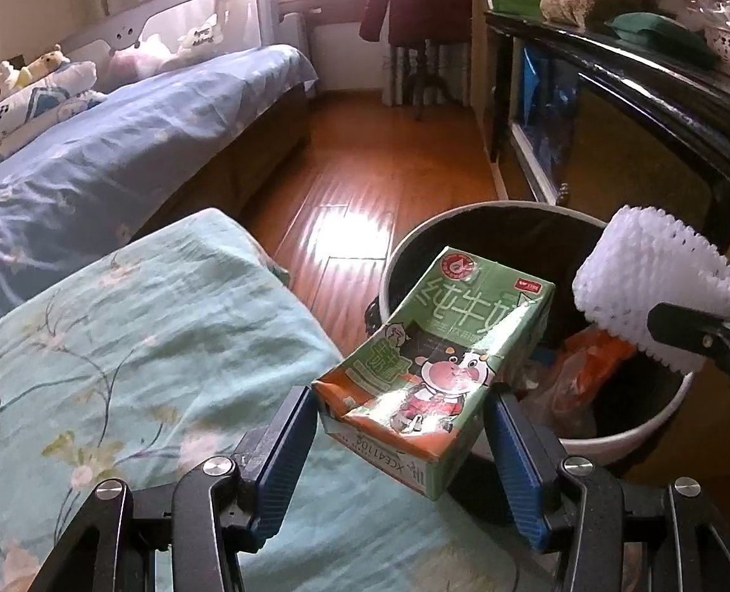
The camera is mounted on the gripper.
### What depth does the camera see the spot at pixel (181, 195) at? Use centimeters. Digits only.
86.1

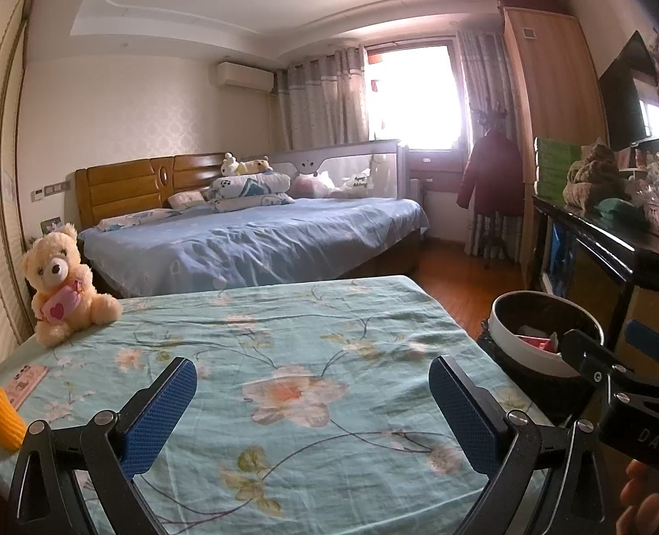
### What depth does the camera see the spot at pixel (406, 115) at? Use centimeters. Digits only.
256.8

